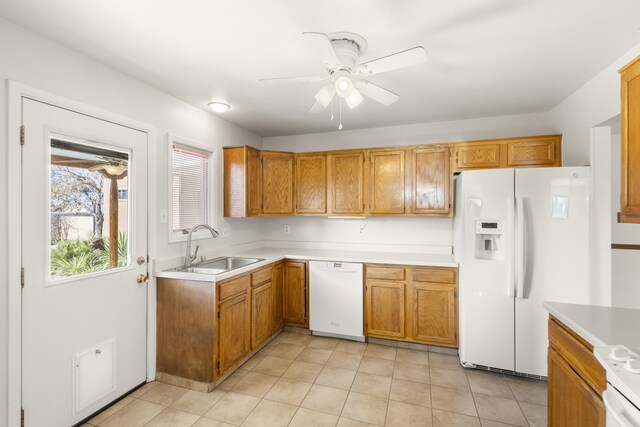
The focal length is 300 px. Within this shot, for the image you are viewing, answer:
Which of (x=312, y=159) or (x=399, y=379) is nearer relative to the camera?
(x=399, y=379)

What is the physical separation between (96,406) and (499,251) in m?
3.30

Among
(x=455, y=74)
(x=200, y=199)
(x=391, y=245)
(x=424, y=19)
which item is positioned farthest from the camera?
(x=391, y=245)

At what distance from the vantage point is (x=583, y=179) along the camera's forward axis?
2.42 meters

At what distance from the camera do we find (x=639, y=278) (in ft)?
7.97

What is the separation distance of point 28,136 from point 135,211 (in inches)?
31.5

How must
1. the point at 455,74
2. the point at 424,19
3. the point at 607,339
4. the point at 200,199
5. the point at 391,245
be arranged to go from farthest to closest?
the point at 391,245
the point at 200,199
the point at 455,74
the point at 424,19
the point at 607,339

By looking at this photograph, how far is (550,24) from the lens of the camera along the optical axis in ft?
5.58

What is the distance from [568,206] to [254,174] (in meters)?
3.04

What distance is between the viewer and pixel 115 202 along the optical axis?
88.8 inches

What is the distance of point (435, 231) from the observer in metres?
3.60

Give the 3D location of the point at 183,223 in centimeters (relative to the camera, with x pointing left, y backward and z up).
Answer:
(133, -293, -10)

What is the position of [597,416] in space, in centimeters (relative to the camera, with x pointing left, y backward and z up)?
(-107, -116, -78)

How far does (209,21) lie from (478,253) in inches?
105

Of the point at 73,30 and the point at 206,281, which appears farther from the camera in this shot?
the point at 206,281

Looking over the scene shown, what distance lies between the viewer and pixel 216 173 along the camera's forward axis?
3346 millimetres

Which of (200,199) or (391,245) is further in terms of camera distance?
(391,245)

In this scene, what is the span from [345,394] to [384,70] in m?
2.31

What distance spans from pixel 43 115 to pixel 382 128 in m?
3.21

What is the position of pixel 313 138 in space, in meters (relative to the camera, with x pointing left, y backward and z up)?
(0.09, -4.14, 1.03)

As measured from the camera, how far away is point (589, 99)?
2441mm

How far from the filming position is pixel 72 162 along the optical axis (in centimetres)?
199

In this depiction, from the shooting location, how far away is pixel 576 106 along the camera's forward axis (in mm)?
2652
